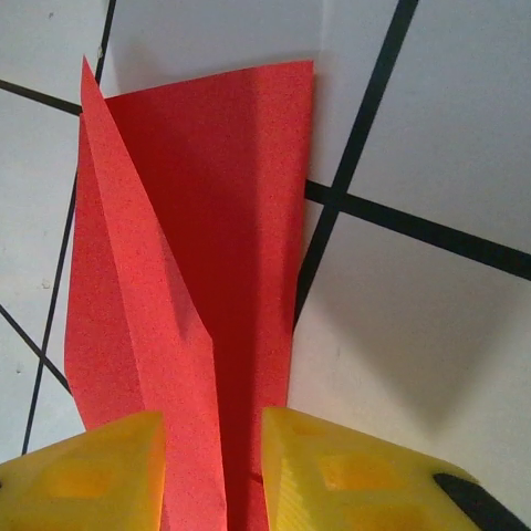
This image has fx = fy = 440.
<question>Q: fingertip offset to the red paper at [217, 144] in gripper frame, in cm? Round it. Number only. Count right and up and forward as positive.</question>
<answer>[0, 5, 5]</answer>
